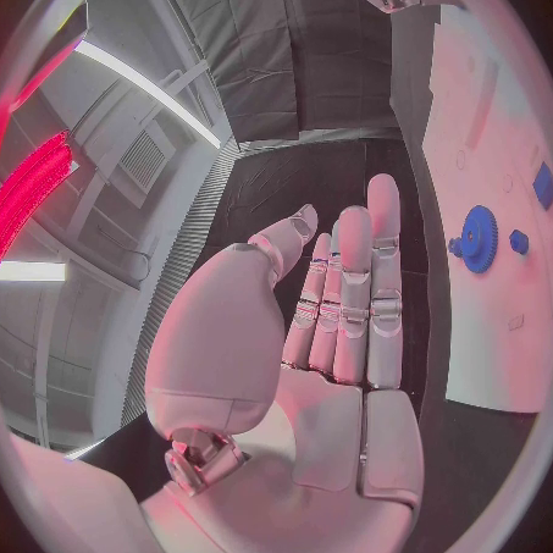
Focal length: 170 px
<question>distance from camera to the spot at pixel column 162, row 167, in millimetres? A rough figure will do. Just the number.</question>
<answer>1409</answer>
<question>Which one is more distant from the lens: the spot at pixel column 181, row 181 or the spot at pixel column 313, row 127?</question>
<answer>spot at pixel column 181, row 181</answer>
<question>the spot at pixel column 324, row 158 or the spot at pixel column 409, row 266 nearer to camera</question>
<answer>spot at pixel column 409, row 266</answer>
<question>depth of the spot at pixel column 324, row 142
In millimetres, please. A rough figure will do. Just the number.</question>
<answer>993</answer>
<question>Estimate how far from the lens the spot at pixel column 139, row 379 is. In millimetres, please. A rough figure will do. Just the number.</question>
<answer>884</answer>
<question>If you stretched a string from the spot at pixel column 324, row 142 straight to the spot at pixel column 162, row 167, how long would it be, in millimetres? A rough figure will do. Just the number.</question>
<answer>1643</answer>
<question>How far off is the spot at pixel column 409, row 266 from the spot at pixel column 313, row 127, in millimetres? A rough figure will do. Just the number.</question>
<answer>981</answer>
